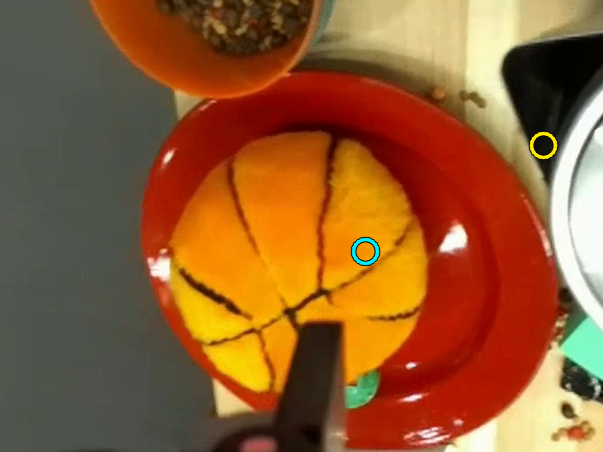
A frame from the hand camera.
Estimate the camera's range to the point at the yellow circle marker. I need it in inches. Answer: The distance between the lens and the point at the yellow circle marker is 10.7 inches.
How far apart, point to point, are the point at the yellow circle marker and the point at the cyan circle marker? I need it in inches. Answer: Measured point to point, the point at the yellow circle marker and the point at the cyan circle marker are 7.8 inches apart.
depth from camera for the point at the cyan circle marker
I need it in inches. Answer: The point at the cyan circle marker is at a depth of 18.3 inches.
